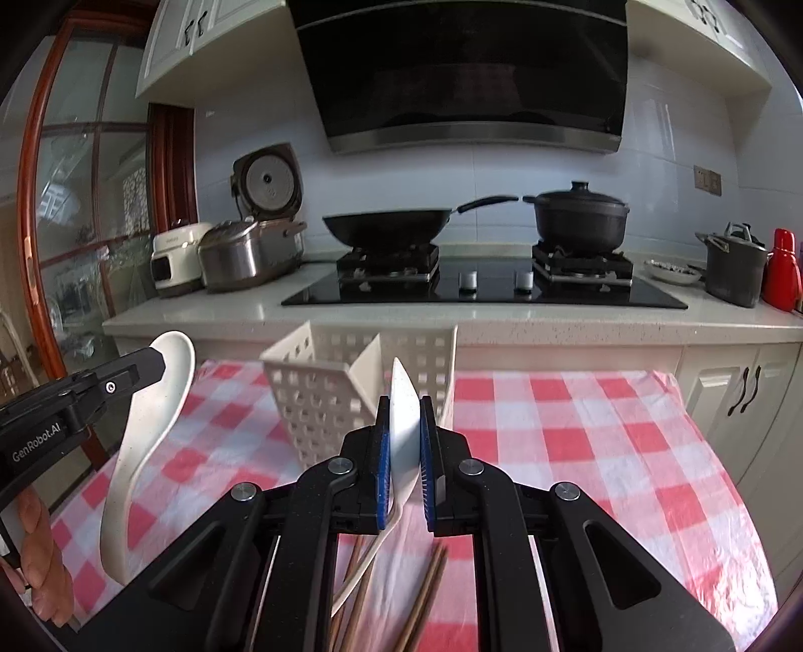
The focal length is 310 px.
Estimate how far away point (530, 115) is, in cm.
65.3
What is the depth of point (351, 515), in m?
0.061
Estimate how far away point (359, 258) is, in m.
0.669
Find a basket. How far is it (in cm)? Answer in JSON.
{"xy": [327, 374], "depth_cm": 21.8}
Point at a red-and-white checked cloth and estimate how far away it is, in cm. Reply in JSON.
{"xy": [620, 435], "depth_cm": 29.1}
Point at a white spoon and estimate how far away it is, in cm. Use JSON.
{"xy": [157, 406], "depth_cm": 12.2}
